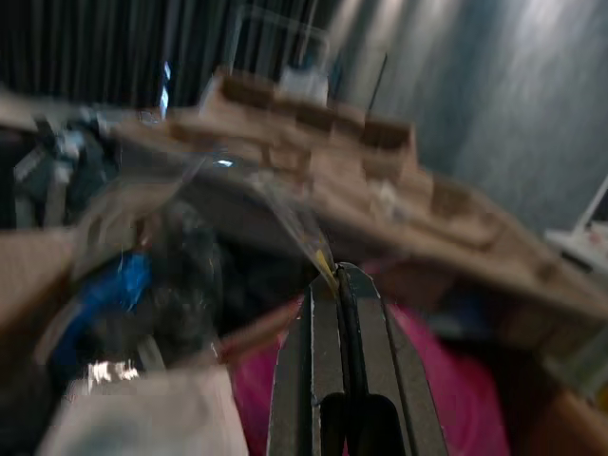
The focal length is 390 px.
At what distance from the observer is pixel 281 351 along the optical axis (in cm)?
7.7

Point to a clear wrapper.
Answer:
(286, 214)

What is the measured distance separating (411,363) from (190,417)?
0.12 metres

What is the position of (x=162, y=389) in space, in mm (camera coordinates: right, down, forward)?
(-62, 73, 170)

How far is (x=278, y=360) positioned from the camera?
75 mm

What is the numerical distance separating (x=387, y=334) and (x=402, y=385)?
0.035 ft

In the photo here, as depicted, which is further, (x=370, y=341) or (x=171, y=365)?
(x=171, y=365)

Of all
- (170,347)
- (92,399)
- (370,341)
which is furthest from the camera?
(170,347)

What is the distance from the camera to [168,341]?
0.22 metres

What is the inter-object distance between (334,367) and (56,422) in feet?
0.42

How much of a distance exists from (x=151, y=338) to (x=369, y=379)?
0.18 meters

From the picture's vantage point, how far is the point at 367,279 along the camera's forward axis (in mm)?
91

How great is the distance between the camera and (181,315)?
0.23 meters

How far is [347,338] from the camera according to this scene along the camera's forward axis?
79 millimetres

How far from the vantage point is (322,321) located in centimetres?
8.1

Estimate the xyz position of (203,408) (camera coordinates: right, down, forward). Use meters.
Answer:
(-0.041, 0.077, 0.160)

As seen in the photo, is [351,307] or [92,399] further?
[92,399]

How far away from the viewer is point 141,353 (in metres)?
0.21
